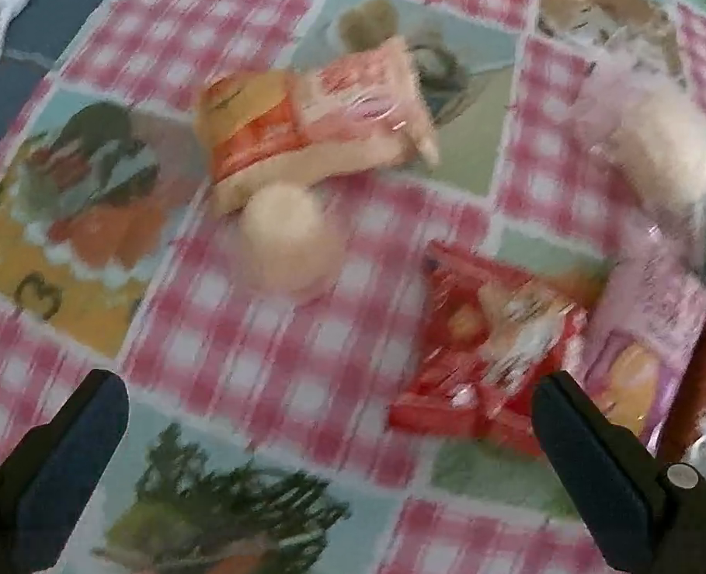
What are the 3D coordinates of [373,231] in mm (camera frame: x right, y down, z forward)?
(9, -23, 200)

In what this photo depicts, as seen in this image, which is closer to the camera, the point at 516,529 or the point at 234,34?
the point at 516,529

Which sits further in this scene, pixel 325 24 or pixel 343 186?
pixel 325 24

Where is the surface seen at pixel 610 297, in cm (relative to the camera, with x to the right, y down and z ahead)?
(10.2, 0.6, 17.0)

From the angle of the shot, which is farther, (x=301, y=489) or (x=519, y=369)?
(x=301, y=489)

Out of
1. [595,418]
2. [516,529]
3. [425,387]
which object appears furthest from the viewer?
[516,529]

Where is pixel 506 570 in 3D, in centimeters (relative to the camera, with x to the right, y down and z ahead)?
(6.3, 11.6, 16.2)

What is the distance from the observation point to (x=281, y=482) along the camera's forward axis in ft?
0.555

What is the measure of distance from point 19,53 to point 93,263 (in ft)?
0.560

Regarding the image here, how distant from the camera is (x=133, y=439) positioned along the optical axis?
169 mm

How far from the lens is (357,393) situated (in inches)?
7.12

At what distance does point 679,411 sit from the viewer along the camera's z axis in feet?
0.531

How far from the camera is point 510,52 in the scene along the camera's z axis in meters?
0.234

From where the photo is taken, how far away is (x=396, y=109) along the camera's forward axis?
17.6 centimetres

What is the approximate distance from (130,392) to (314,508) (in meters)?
0.085

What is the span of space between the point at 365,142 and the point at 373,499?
13.8 centimetres

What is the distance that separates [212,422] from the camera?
0.174 meters

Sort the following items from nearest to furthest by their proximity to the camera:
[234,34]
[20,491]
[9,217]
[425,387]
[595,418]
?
[20,491] → [595,418] → [425,387] → [9,217] → [234,34]

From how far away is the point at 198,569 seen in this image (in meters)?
0.155

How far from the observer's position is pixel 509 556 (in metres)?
0.164

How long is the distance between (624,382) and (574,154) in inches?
4.80

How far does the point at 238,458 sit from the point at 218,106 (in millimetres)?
140

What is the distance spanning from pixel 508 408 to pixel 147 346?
138 millimetres
